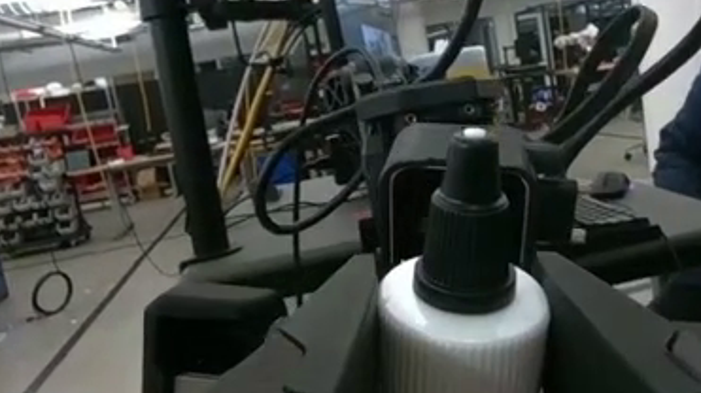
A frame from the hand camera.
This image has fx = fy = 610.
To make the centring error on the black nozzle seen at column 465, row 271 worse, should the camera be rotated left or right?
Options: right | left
left
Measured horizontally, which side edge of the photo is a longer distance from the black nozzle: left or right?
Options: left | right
left
